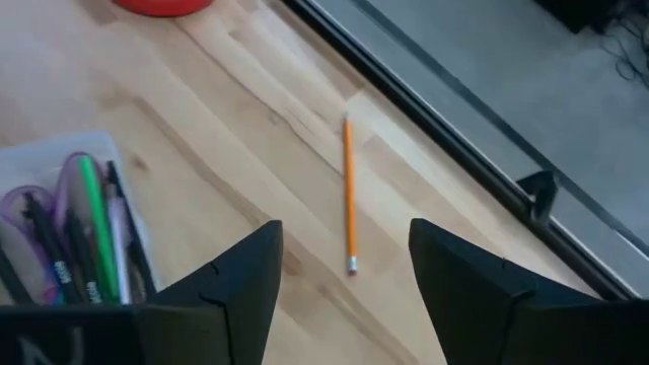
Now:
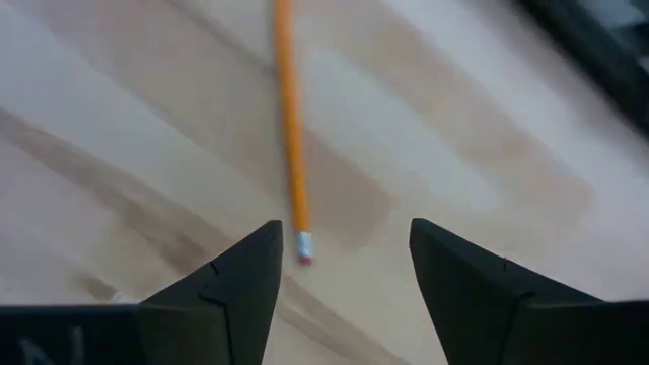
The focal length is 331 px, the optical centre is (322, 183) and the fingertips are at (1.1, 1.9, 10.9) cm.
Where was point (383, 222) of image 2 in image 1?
[398, 259]
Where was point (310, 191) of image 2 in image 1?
[357, 234]
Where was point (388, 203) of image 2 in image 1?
[400, 251]
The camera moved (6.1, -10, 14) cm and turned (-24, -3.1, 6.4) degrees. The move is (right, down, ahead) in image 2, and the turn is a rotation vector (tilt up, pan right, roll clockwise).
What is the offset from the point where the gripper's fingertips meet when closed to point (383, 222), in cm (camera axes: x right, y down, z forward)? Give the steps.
Same point in image 1: (398, 259)
Lens distortion: small
Corrected for the turn = (398, 259) rotated by (24, 3.1, -6.4) degrees = (417, 108)
Disparity in y = 108 − 222 = -114 px
Pixels from centre = 108 − 183 = -75 px
Depth = (focal length × move down − pixels from centre × move ahead) ÷ disparity = (331 × (-10) − (-75) × 14) ÷ (-114) = (-3310 − (-1050)) ÷ (-114) = -2260 ÷ (-114) = 19.8 cm
Right of the camera = (x − centre x) × depth ÷ focal length = (383 − 322) × 19.8 ÷ 331 = 3.6 cm
Down from the camera = (y − centre y) × depth ÷ focal length = (222 − 183) × 19.8 ÷ 331 = 2.3 cm
Offset = (right, down, depth) − fingertips = (3.6, 2.3, 19.8) − (1.1, 1.9, 10.9) = (2.5, 0.4, 8.9) cm
Between the fingers? no
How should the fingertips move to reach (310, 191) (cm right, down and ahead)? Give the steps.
Same point in image 1: (357, 234)
Lens distortion: small
Corrected for the turn = (357, 234) rotated by (24, 3.1, -6.4) degrees = (374, 87)
Disparity in y = 87 − 191 = -104 px
Pixels from centre = 87 − 183 = -96 px
Depth = (focal length × move down − pixels from centre × move ahead) ÷ disparity = (331 × (-10) − (-96) × 14) ÷ (-104) = (-3310 − (-1344)) ÷ (-104) = -1966 ÷ (-104) = 18.9 cm
Right of the camera = (x − centre x) × depth ÷ focal length = (310 − 322) × 18.9 ÷ 331 = -0.7 cm
Down from the camera = (y − centre y) × depth ÷ focal length = (191 − 183) × 18.9 ÷ 331 = 0.5 cm
Offset = (right, down, depth) − fingertips = (-0.7, 0.5, 18.9) − (1.1, 1.9, 10.9) = (-1.8, -1.4, 8.0) cm
Between the fingers? no
